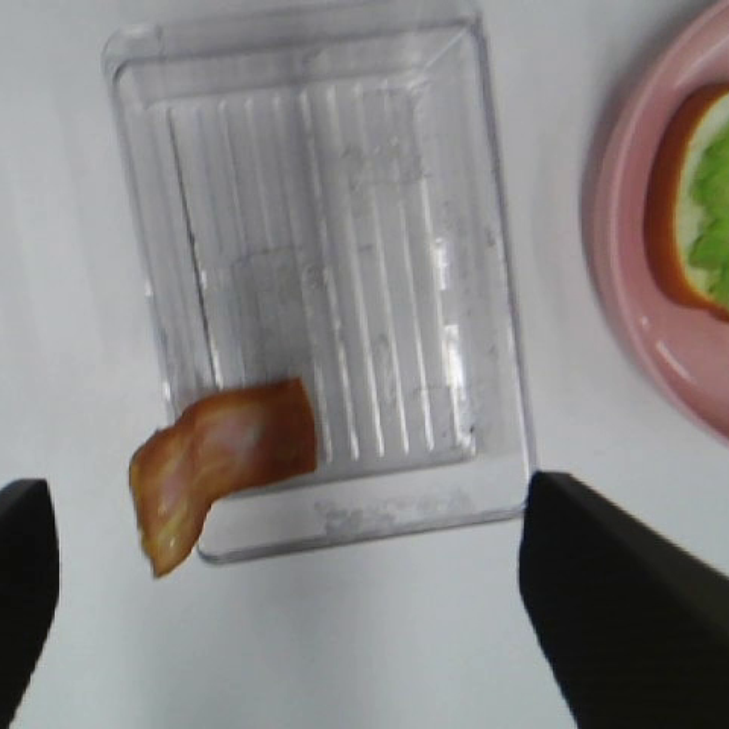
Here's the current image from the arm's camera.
Operator: Would the plate @ (713, 371) be on the right or left hand side of a person facing the camera head-on?
Robot: Left
Operator: Suppose the picture is rotated 270 degrees clockwise. Is the brown bacon strip @ (240, 439) then in the top or bottom half?
Robot: Bottom
